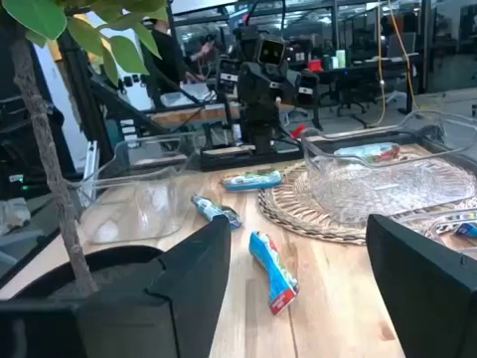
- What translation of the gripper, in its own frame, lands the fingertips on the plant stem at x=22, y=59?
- left by 14.1cm, up by 5.4cm, forward by 8.1cm
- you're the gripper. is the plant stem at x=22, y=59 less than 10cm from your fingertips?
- no
